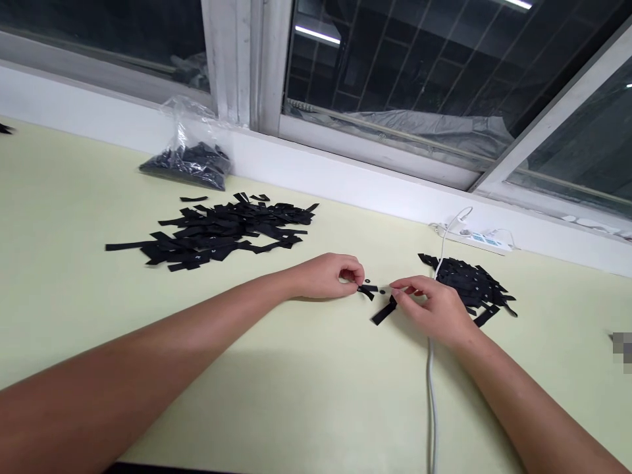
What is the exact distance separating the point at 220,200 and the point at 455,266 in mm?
552

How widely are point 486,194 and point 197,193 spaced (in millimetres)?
776

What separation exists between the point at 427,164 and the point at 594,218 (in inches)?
24.71

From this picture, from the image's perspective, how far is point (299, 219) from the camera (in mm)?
490

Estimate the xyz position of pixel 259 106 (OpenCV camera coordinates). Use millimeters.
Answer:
(-143, -463, 595)

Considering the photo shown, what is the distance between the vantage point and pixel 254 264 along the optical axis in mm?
365

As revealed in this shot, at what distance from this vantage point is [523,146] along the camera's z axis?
0.445 metres

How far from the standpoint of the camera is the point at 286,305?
0.300 metres

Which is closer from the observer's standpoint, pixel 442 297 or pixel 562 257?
pixel 442 297

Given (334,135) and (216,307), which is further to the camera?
(334,135)

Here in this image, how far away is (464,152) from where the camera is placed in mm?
664

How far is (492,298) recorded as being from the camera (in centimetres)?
36.8

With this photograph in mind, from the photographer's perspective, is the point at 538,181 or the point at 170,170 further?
the point at 538,181

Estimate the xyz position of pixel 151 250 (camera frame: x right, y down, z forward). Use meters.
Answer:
(-0.232, 0.025, 0.361)

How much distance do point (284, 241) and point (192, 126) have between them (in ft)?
1.438

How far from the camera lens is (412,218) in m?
0.612

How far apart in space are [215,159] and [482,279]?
2.339 ft

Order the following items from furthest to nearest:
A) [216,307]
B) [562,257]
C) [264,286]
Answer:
1. [562,257]
2. [264,286]
3. [216,307]

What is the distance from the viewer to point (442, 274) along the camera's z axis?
396mm

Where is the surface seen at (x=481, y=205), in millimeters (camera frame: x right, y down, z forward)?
(513, -132, 567)

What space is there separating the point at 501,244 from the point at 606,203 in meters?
0.405

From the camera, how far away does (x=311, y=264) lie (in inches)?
11.92

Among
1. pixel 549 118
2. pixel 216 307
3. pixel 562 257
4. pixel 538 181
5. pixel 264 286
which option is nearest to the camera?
pixel 216 307
